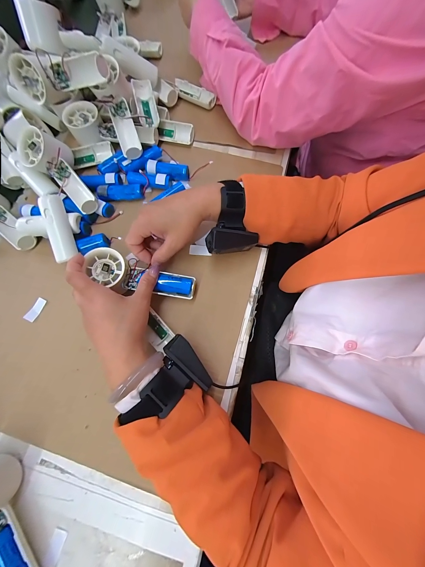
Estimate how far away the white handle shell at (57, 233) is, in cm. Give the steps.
Endpoints: (47, 194), (67, 261)
Real size ≈ 10.2 cm
Size in the image = √((67 - 47)² + (261 - 194)²) = 70 px
Focal length ≈ 220 px
Distance from the camera = focal length × real size / size in the image = 220 × 10.2 / 70 = 32.1 cm
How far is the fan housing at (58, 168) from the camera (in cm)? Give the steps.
Endpoints: (17, 141), (98, 207)
Real size ≈ 16.6 cm
Size in the image = √((98 - 17)² + (207 - 141)²) = 104 px
Distance from the camera = focal length × real size / size in the image = 220 × 16.6 / 104 = 35.1 cm
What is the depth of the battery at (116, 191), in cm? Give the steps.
Endpoints: (96, 192), (143, 192)
Real size ≈ 8.0 cm
Size in the image = 143 - 96 = 47 px
Distance from the camera = focal length × real size / size in the image = 220 × 8.0 / 47 = 37.4 cm
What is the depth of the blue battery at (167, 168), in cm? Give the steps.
Endpoints: (145, 165), (189, 174)
Real size ≈ 7.8 cm
Size in the image = √((189 - 145)² + (174 - 165)²) = 45 px
Distance from the camera = focal length × real size / size in the image = 220 × 7.8 / 45 = 38.1 cm
